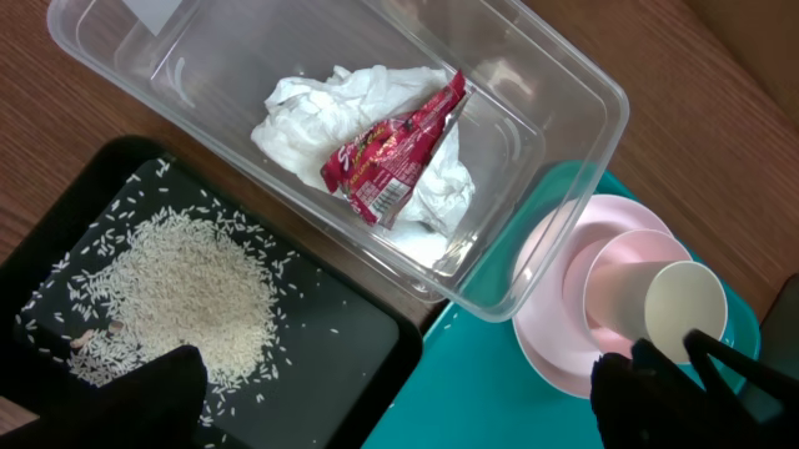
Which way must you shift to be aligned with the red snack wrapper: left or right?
Left.
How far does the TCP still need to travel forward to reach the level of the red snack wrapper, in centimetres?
Approx. 21.6 centimetres.
